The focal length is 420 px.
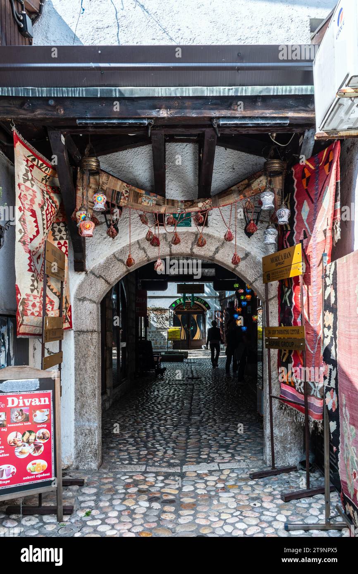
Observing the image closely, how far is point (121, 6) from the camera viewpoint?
13.4 ft

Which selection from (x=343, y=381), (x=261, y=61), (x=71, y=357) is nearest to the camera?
(x=343, y=381)

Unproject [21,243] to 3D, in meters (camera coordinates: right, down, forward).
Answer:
(-1.29, -0.36, 3.42)

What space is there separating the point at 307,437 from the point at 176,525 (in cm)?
131

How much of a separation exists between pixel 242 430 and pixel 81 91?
4.42 meters

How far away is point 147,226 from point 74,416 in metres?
2.13

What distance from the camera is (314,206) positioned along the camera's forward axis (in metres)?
3.65

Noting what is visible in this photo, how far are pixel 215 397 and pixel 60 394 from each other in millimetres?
4324

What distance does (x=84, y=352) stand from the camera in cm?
436

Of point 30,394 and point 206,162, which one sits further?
point 206,162

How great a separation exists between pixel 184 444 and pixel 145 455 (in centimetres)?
60

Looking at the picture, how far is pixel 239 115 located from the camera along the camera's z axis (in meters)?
3.34

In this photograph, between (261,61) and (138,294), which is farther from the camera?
(138,294)

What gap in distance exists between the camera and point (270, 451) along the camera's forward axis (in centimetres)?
430

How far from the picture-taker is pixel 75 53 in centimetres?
333

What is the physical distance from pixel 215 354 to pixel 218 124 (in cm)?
1078

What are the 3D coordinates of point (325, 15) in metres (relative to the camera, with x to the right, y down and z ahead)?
(1.45, -2.69, 4.14)

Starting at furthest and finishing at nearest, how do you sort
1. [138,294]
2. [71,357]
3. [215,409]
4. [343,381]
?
[138,294] → [215,409] → [71,357] → [343,381]

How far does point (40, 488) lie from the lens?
3049 mm

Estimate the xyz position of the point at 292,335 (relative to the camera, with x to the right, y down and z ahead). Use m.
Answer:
(1.02, 0.43, 3.75)

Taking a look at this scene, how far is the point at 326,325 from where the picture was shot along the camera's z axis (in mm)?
2941

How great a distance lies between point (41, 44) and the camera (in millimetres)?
4074
